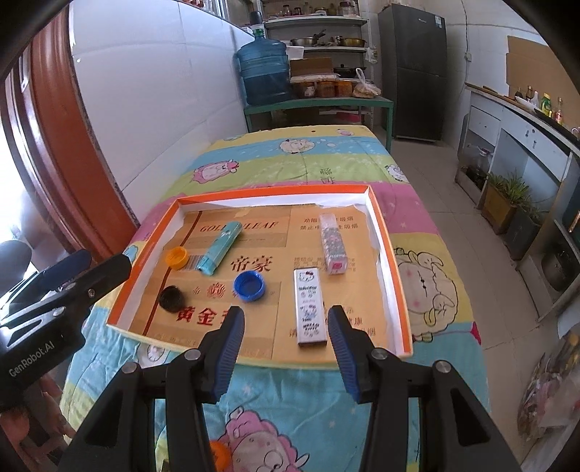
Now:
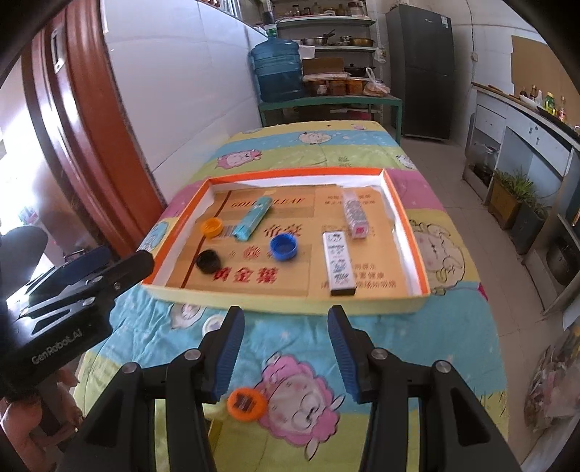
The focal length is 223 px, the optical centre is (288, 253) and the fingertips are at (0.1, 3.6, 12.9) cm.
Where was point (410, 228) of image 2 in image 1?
[395, 260]
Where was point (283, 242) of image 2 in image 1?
[249, 280]
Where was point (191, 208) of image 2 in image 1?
[159, 232]
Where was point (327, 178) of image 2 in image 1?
[305, 197]
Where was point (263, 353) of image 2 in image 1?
[226, 406]
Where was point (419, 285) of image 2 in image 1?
[402, 338]
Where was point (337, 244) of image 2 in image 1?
[309, 285]
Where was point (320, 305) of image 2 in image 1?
[286, 358]
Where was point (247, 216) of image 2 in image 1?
[214, 245]
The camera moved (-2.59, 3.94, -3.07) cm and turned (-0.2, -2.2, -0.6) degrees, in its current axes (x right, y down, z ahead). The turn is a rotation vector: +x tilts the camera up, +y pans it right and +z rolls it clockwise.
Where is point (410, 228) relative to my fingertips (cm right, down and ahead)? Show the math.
In image 1: (395, 260)
Lens distortion: too large to triangulate
Depth ~ 21.7 cm
Right of the camera ~ 13.4 cm
Down from the camera ~ -2.8 cm
From the fingertips = (right, down, depth) - fingertips = (13.4, -2.8, 21.7) - (0.1, 3.6, 12.9) = (13.3, -6.4, 8.8) cm
Between the fingers? no
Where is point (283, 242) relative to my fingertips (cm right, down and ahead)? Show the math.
In image 1: (249, 280)
Lens distortion: small
Without the rotation = (249, 280) rotated by (0.2, 2.2, 0.6) degrees = (258, 279)
Shift in y = 279 - 242 = 37 px
Pixels from centre = 279 - 253 = 26 px
Depth = (focal length * move down - pixels from centre * move ahead) / shift = (223 * 3.94 - 26 * (-3.07)) / 37 = (878.62 - (-79.82)) / 37 = 958.44 / 37 = 25.9 cm
Right of the camera = (x - centre x) * depth / focal length = (283 - 288) * 25.9 / 223 = -0.6 cm
Down from the camera = (y - centre y) * depth / focal length = (242 - 253) * 25.9 / 223 = -1.3 cm
From the fingertips = (right, down, depth) - fingertips = (-0.6, -1.3, 25.9) - (0.1, 3.6, 12.9) = (-0.7, -4.9, 13.0) cm
Between the fingers? no
